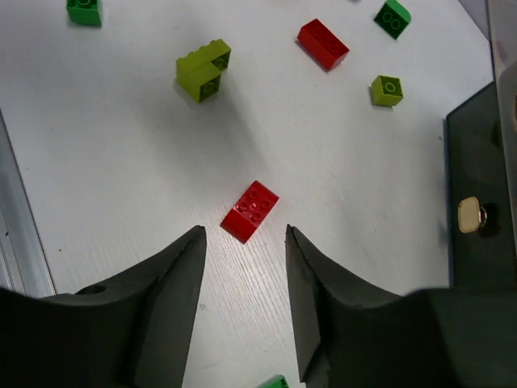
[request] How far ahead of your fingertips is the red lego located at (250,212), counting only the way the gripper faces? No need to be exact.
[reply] The red lego located at (250,212) is 10 cm ahead.
